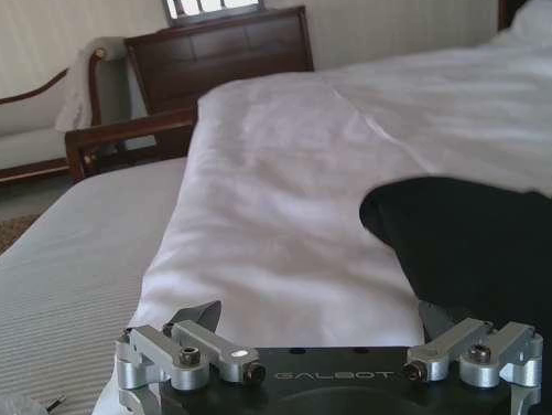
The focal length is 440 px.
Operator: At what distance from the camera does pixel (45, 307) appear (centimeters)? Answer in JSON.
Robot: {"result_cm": 70.8}
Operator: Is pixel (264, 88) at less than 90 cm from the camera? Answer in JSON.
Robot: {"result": false}
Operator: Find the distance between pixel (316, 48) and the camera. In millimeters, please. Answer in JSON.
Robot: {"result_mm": 3299}
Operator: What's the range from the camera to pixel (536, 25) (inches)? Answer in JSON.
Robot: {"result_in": 50.1}
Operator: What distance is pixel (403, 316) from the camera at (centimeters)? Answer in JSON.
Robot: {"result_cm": 25.6}
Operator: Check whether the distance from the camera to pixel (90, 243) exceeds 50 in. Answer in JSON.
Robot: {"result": false}
